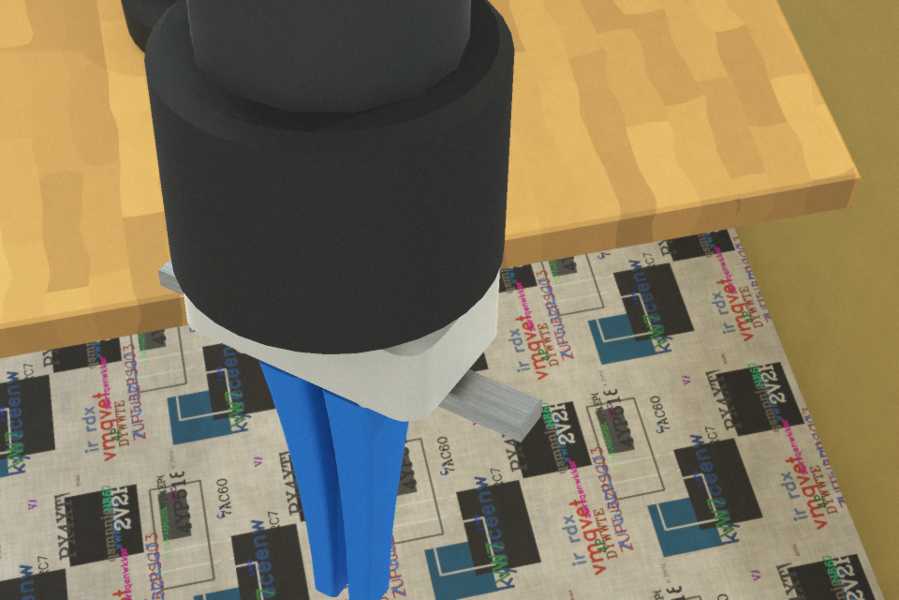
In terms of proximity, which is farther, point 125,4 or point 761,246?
point 761,246

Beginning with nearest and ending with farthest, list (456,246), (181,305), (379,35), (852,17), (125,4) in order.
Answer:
(379,35) < (456,246) < (181,305) < (125,4) < (852,17)

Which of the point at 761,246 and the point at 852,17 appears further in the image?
the point at 761,246

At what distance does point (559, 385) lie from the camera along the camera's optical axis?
1.841 meters

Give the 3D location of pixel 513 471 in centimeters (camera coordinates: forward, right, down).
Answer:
(177.6, 7.3, 19.5)

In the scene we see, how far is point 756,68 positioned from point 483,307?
1.938 ft

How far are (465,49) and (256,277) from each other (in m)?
0.062

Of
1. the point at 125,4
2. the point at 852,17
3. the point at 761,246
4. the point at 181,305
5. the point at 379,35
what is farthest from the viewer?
the point at 761,246

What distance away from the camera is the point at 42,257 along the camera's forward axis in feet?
2.698

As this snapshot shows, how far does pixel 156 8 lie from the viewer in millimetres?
877

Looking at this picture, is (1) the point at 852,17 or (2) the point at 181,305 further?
(1) the point at 852,17

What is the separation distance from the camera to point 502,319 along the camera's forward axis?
1895 mm

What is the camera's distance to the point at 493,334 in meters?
0.361

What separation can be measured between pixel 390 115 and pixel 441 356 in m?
0.066

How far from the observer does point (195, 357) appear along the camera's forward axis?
6.115 ft

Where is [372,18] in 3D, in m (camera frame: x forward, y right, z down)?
(0.281, -0.014, -0.051)

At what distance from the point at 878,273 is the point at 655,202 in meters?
0.768

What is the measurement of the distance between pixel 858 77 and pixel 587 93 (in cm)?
70.4

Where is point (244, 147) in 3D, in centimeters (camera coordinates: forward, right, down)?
(29.0, -3.8, -2.8)

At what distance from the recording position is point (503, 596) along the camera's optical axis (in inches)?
66.49

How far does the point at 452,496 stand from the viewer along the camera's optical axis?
175.8cm

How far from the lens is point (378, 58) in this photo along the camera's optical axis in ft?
0.943

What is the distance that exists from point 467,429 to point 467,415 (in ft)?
4.788
